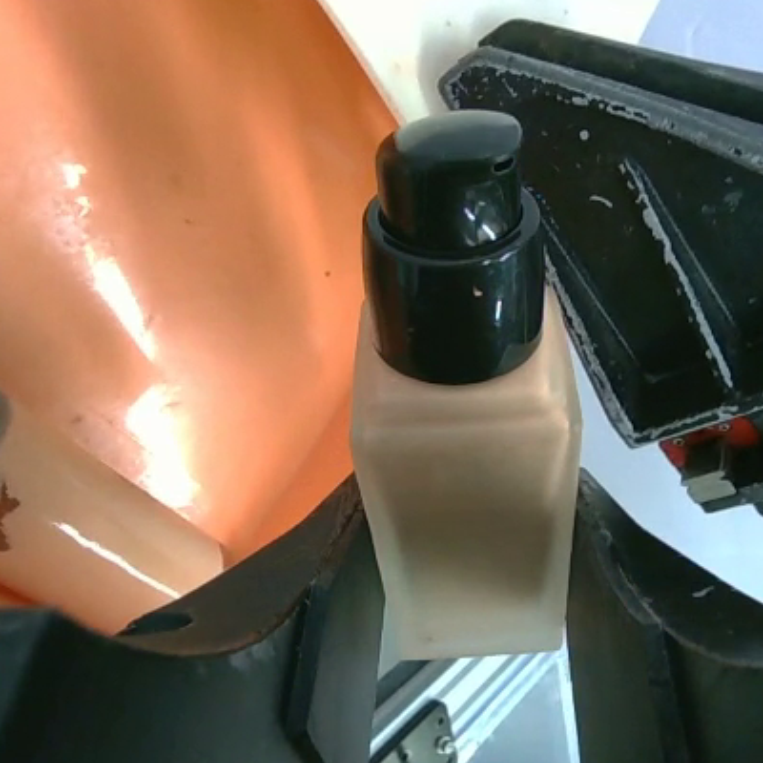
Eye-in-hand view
Q1. After rotating the image a quarter turn to the right, would the peach bottle near (466, 432) sit above or below the peach-pink tube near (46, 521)?
A1. Below.

Q2. If a flashlight at the peach-pink tube were aimed straight at the peach bottle near (466, 432), which way across the photo would its beam point, right or left?
A2. Right.

